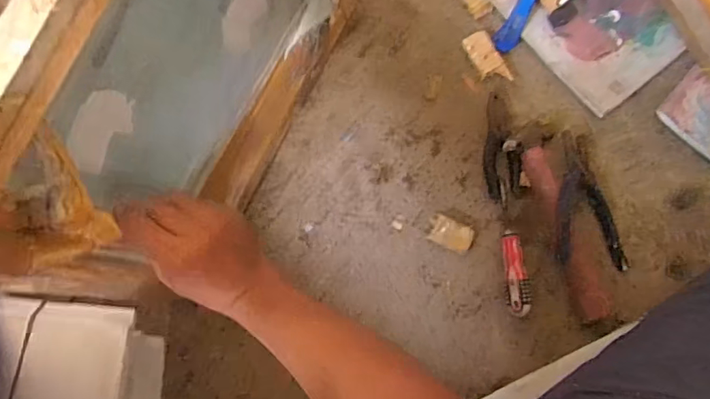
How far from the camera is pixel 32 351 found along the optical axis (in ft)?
1.819

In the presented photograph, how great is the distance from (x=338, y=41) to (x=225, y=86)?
181 mm

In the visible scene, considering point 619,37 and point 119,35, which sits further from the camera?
point 619,37

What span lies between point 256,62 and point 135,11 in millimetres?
189

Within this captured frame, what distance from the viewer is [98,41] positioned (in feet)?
1.483

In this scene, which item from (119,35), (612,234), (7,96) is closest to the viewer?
(7,96)

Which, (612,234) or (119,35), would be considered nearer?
(119,35)

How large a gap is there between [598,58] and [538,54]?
7.9cm

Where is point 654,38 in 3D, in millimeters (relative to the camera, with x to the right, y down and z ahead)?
(402, -215, 682)

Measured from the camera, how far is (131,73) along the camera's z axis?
0.498 m

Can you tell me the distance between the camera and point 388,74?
720mm

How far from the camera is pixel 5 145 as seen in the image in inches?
14.62

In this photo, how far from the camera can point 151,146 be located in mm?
550

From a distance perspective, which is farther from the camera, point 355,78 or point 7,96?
point 355,78

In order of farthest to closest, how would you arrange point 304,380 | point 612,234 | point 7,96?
1. point 612,234
2. point 304,380
3. point 7,96

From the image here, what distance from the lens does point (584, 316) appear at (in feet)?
2.130

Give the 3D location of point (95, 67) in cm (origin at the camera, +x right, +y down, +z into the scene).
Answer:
(-21.7, -11.1, 46.1)

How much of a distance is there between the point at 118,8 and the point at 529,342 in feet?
1.890

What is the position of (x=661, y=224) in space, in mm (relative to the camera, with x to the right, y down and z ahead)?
(404, 33, 662)

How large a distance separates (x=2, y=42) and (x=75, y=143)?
115mm

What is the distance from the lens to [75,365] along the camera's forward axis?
1.787 feet

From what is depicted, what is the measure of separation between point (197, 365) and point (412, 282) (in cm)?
29.3

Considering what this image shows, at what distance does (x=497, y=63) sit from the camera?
0.697m
